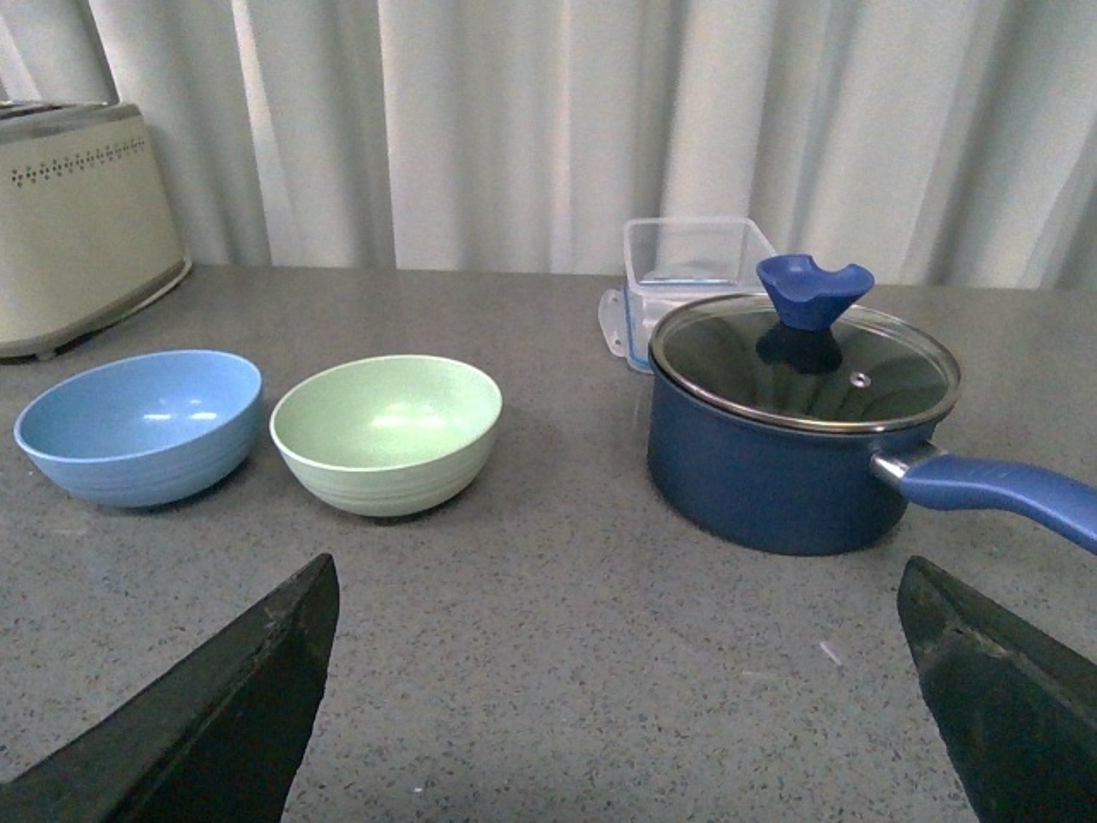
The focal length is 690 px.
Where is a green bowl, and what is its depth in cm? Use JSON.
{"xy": [383, 436], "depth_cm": 45.9}
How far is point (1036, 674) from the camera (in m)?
0.075
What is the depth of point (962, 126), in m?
0.680
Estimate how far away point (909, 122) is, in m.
0.663
